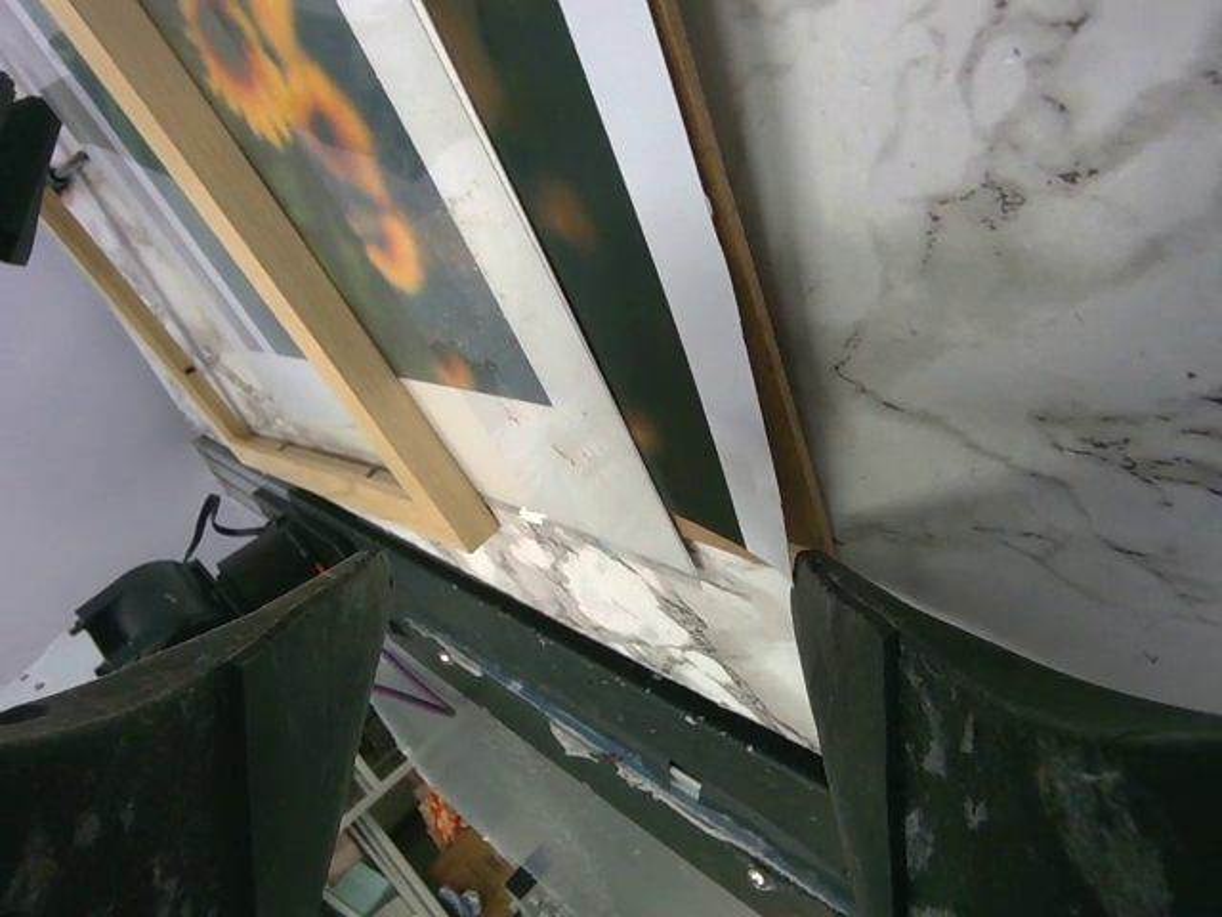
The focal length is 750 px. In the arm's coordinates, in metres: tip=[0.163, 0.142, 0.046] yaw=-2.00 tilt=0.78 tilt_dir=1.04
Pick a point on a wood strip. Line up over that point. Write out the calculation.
Wood strip: pixel (111, 33)
Spot straight below the gripper: (685, 482)
Gap right in the picture ≈ -0.171 m
Gap up in the picture ≈ 0.065 m
Picture right, in the arm's axes = (cos(yaw), sin(yaw)) = (cos(-2.00), sin(-2.00)) = (-0.416, -0.909)
Picture up, in the arm's axes = (-sin(yaw), cos(yaw)) = (0.909, -0.416)
Move = gap right × picture right + gap up × picture up = -0.171 × (-0.416, -0.909) + 0.065 × (0.909, -0.416) = (0.130, 0.128) m
Goal = tip + move = (0.163, 0.142) + (0.130, 0.128) = (0.293, 0.270) m
Distance to move = √(0.130² + 0.128²) = 0.182 m
Lined up already (within 0.02 m)? 0.182 ≥ 0.02, so no
